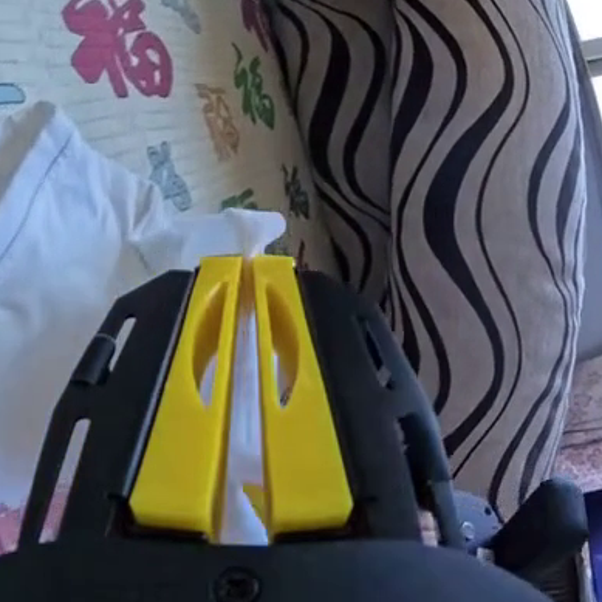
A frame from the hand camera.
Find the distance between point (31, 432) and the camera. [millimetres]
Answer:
Maybe 173 millimetres.
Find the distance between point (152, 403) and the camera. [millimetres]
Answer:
Maybe 79 millimetres.
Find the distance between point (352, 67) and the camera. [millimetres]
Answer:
Maybe 569 millimetres.
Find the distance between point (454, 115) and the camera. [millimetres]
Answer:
Maybe 446 millimetres.
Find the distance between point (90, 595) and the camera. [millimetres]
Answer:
Maybe 46 millimetres.
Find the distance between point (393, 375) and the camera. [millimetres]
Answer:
Maybe 88 millimetres.
